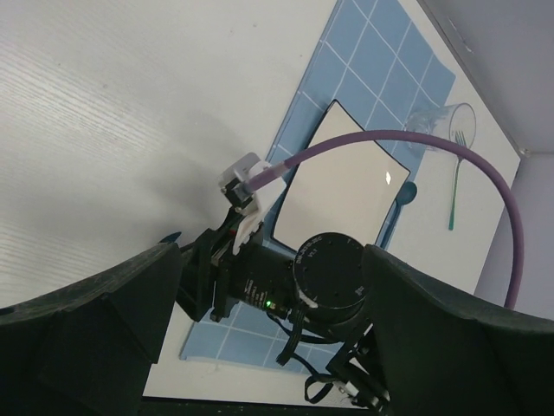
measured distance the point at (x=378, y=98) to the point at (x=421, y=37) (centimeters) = 15.1
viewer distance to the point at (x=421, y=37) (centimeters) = 58.3
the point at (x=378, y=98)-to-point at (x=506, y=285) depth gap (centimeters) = 31.9
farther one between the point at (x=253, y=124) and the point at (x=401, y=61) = point at (x=401, y=61)
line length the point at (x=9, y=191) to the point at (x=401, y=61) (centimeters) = 56.6
